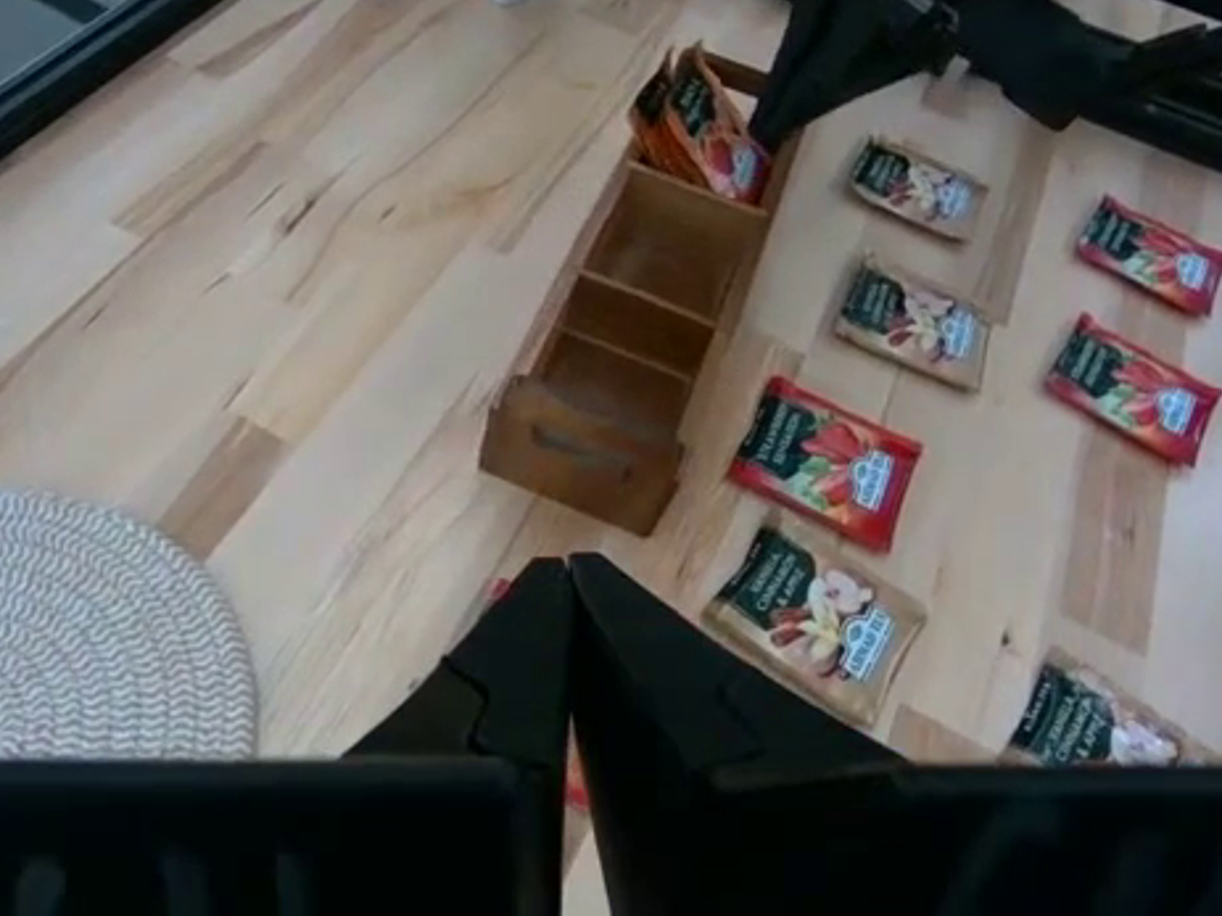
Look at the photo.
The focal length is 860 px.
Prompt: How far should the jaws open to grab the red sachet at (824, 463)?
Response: 2.8 in

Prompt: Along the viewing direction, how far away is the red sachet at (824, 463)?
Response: 15.1 in

